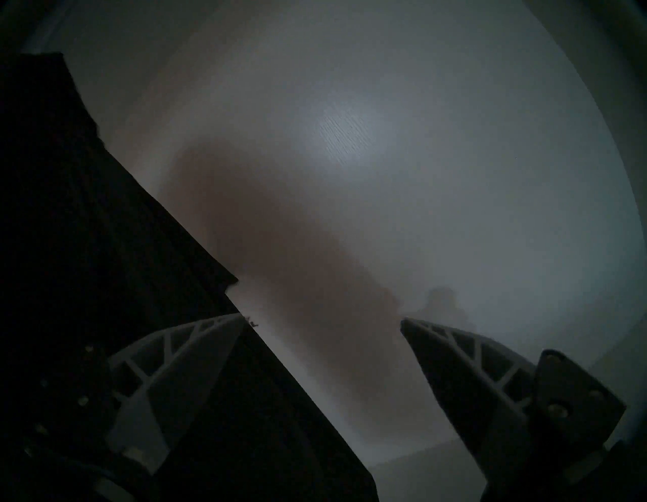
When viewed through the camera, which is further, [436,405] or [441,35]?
[436,405]

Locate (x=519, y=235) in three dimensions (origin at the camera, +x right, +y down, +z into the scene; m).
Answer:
(0.289, -0.020, 0.326)

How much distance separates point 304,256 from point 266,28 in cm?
36.6

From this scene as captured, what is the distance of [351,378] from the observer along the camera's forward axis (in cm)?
43.9

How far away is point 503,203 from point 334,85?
11.49 inches

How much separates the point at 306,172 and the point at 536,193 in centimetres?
33.9

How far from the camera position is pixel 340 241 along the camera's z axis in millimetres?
384

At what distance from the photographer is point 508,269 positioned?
340 mm

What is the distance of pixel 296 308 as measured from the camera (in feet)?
1.41

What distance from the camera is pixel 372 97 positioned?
32.7 cm

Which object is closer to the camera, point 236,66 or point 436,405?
point 236,66

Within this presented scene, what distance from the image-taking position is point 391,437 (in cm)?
45.7

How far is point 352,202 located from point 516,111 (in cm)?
26.6

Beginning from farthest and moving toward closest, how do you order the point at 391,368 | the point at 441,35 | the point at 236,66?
the point at 391,368 → the point at 236,66 → the point at 441,35

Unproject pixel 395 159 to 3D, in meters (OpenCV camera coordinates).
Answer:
(0.105, -0.128, 0.339)

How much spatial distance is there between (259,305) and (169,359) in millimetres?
388

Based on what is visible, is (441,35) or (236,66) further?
(236,66)

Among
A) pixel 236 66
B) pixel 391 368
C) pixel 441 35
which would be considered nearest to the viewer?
pixel 441 35

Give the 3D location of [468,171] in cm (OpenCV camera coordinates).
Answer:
(20.5, -10.8, 32.3)

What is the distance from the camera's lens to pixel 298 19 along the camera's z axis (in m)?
0.32

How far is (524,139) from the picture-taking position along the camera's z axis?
295 millimetres

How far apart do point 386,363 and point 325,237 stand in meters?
0.25

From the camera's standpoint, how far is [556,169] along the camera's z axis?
0.960ft
